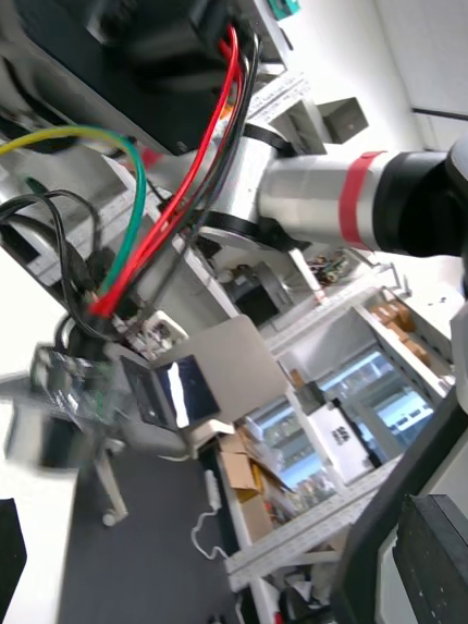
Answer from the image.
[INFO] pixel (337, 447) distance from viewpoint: 11.2 ft
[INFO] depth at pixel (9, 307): 2.4 ft
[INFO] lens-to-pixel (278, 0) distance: 7.2 ft
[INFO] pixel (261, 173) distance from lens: 1.4 ft
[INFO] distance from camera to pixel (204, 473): 9.7 ft
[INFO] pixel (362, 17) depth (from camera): 9.0 ft
